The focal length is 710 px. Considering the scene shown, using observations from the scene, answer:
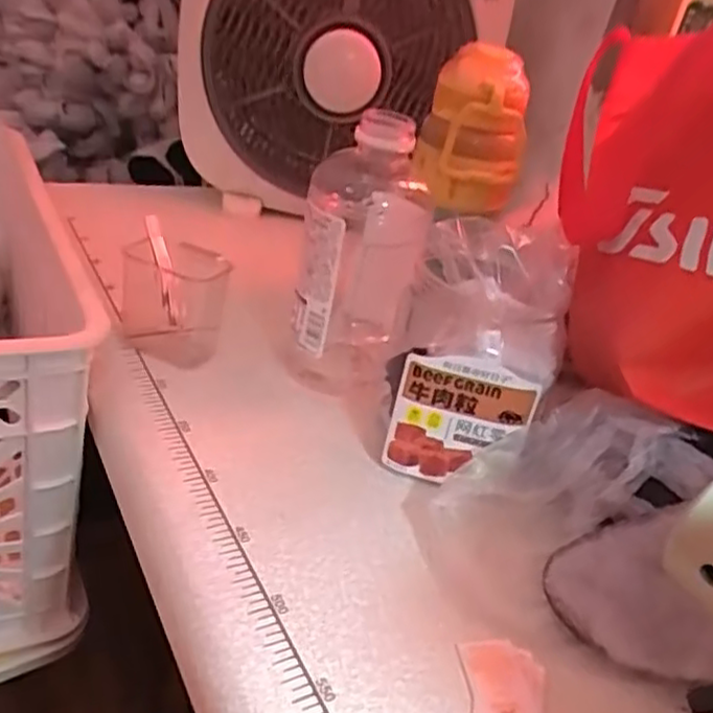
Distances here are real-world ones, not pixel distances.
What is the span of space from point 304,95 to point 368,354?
1.149 ft

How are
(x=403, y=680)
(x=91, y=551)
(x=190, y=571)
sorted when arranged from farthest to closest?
(x=91, y=551), (x=190, y=571), (x=403, y=680)

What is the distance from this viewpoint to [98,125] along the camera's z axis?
1035 millimetres

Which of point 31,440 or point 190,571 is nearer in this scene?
point 190,571

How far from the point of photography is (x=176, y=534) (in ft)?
1.270

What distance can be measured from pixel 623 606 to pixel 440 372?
155mm

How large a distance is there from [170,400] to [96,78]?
631 millimetres

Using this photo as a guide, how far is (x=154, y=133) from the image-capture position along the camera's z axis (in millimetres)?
1132

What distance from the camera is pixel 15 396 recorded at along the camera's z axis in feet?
1.447

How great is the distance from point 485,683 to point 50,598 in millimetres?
364

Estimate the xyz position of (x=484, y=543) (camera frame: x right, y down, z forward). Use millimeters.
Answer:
(73, 106, 407)

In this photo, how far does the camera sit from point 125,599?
833mm

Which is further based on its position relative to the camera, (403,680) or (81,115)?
(81,115)

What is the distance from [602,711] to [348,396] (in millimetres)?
263

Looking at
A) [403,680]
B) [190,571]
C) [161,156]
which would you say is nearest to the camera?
[403,680]

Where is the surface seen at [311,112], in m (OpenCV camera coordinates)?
(-0.049, -0.262, 0.768)

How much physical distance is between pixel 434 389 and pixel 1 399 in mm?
264

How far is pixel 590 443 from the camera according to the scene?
0.417 m

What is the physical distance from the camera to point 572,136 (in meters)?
0.469

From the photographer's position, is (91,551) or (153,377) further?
(91,551)

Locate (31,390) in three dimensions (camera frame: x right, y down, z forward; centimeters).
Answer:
(-20.2, 2.1, 44.4)

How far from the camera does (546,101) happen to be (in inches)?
30.91

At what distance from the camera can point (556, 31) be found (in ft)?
2.414
